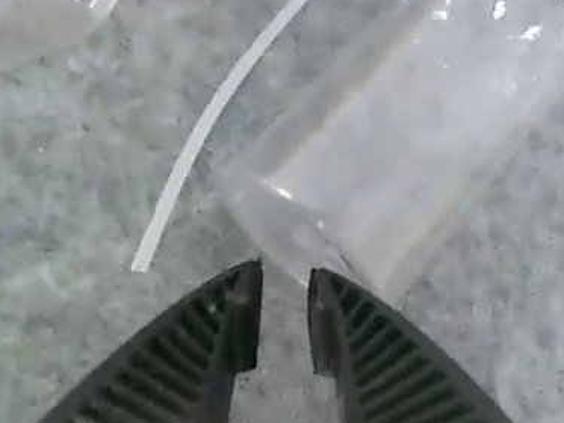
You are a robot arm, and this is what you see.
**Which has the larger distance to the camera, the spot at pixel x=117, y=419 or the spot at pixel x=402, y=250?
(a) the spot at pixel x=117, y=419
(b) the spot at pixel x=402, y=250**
(b) the spot at pixel x=402, y=250

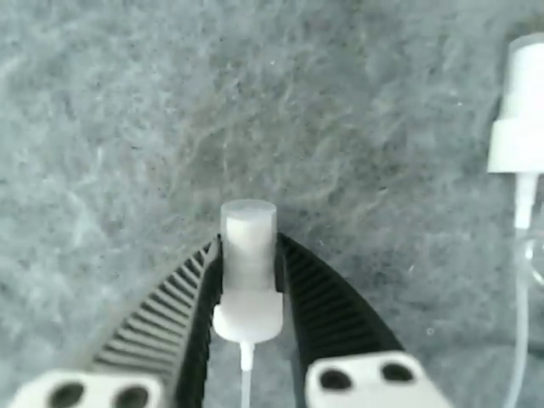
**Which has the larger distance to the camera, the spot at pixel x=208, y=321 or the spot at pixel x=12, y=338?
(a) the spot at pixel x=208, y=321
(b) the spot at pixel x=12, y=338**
(b) the spot at pixel x=12, y=338

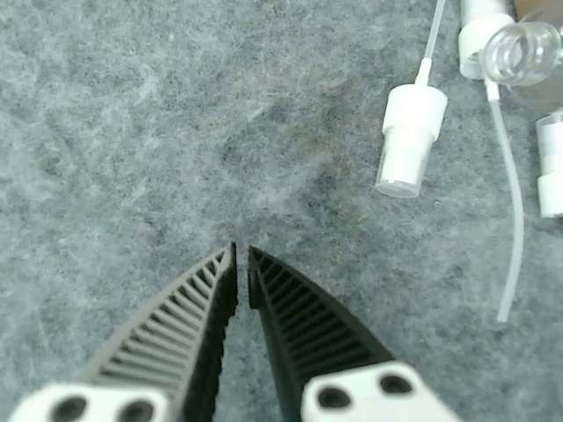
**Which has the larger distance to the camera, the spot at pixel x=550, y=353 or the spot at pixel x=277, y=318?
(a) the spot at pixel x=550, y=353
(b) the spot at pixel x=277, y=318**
(a) the spot at pixel x=550, y=353

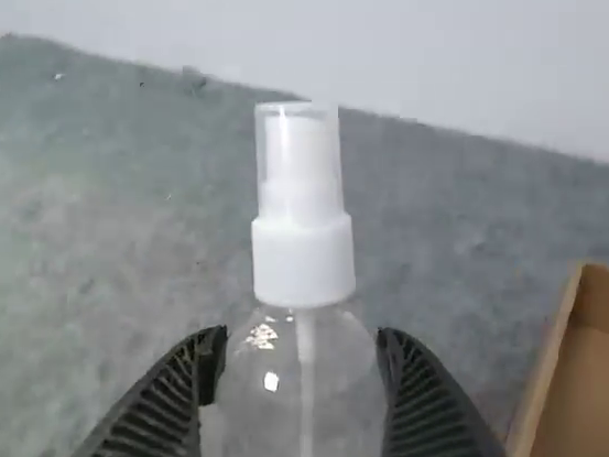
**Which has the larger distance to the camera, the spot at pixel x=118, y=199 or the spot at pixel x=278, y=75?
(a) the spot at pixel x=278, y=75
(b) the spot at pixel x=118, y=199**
(a) the spot at pixel x=278, y=75

